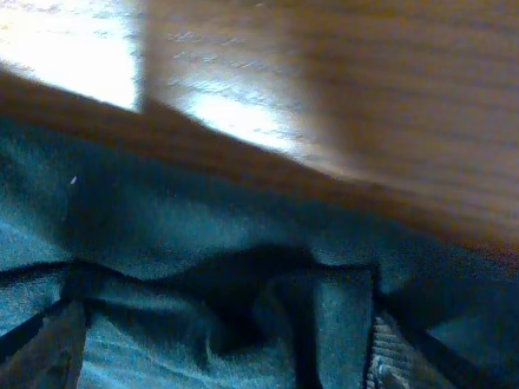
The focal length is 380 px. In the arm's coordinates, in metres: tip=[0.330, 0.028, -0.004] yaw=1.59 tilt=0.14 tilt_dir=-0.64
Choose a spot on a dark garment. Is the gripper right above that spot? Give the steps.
Dark garment: pixel (11, 217)
Where the gripper would land: (221, 327)
Error right in the picture ≈ -0.047 m
Error up in the picture ≈ 0.029 m
Picture right, in the arm's axes = (cos(yaw), sin(yaw)) = (cos(1.59), sin(1.59)) = (-0.019, 1.000)
Picture up, in the arm's axes = (-sin(yaw), cos(yaw)) = (-1.000, -0.019)
Move = error right × picture right + error up × picture up = -0.047 × (-0.019, 1.000) + 0.029 × (-1.000, -0.019) = (-0.028, -0.048) m
Goal = tip + move = (0.330, 0.028) + (-0.028, -0.048) = (0.302, -0.020) m
Distance to move = √((-0.028)² + (-0.048)²) = 0.056 m
Lined up (within 0.02 m)? 0.056 ≥ 0.02, so no
